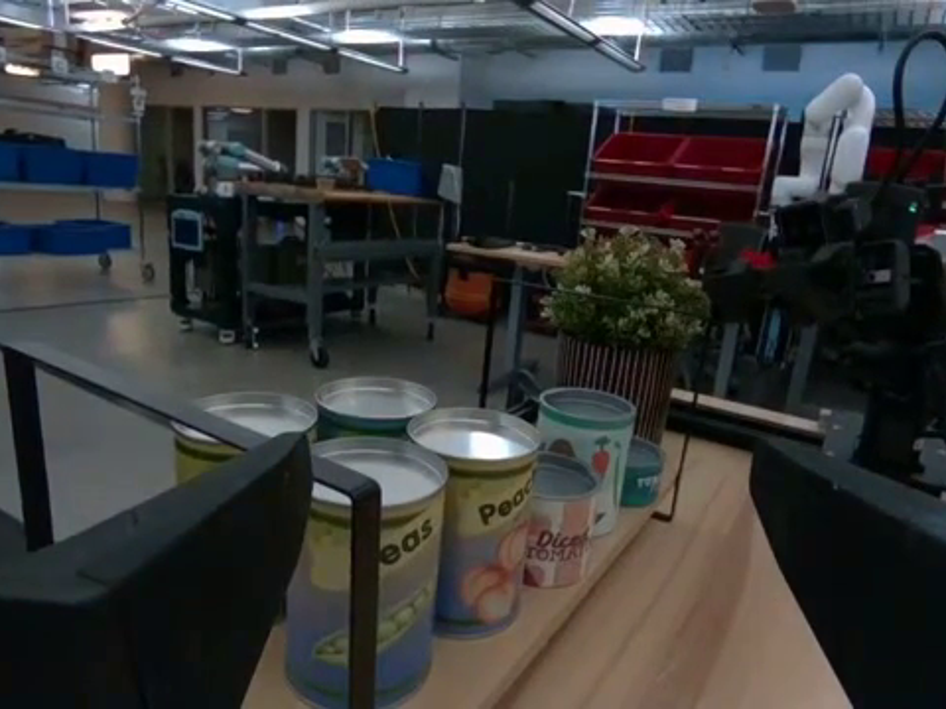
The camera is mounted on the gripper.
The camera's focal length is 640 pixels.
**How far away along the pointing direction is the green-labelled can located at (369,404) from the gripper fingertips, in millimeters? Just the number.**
226

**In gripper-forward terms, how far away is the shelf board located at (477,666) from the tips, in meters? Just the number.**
0.139

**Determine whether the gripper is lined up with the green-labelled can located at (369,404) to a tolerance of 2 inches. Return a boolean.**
false

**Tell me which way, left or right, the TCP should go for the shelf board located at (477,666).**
left

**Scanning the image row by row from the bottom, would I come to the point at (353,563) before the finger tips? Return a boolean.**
true

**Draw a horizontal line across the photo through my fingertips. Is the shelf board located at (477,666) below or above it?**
below

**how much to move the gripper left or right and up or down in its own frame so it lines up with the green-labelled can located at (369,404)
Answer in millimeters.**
left 77; down 87

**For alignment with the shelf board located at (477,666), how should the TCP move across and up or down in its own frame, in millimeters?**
left 16; down 186

